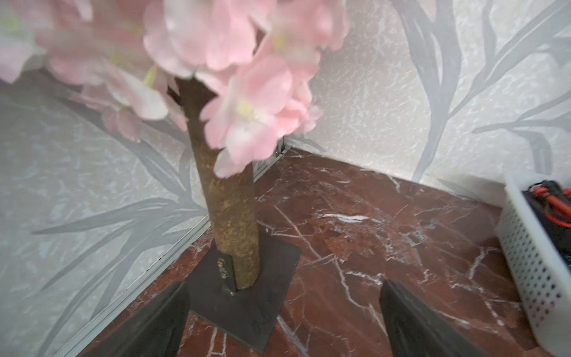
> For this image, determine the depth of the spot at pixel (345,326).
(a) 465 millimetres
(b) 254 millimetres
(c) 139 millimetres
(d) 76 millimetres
(b)
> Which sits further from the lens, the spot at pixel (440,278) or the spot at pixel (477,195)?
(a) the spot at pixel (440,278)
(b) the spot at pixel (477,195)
(b)
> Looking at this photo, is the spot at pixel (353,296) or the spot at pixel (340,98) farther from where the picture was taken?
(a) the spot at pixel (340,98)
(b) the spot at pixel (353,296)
(a)
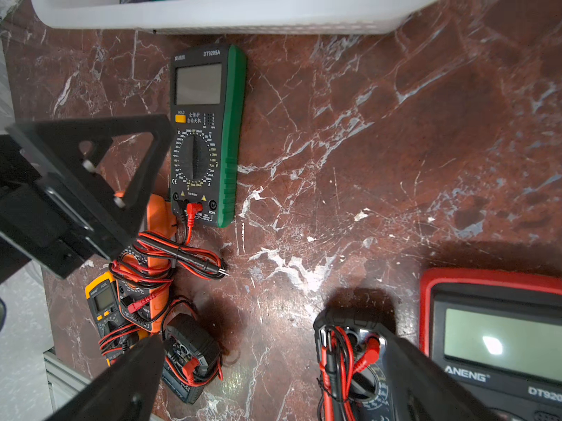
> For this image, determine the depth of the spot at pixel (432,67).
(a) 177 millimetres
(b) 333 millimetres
(a)
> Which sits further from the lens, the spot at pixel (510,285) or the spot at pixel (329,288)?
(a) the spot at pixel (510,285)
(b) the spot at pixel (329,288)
(b)
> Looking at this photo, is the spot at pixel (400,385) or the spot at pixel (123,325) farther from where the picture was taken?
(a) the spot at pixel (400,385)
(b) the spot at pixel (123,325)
(b)
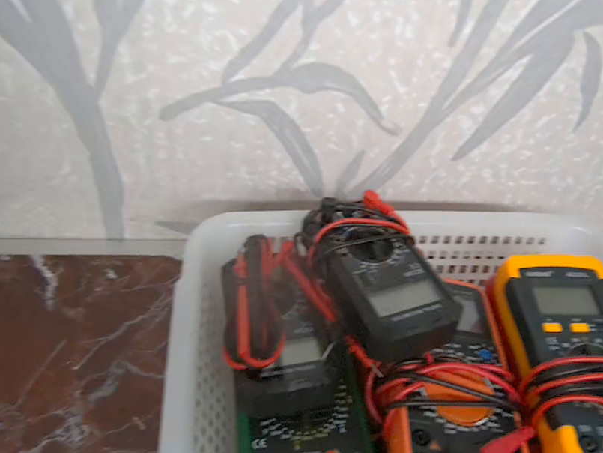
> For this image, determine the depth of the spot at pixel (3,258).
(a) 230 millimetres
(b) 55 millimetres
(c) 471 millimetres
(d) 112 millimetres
(c)
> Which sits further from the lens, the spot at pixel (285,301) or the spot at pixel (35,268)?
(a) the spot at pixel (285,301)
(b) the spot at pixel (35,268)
(b)
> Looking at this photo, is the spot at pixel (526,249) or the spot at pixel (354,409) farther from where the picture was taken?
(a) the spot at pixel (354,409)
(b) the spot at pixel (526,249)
(b)
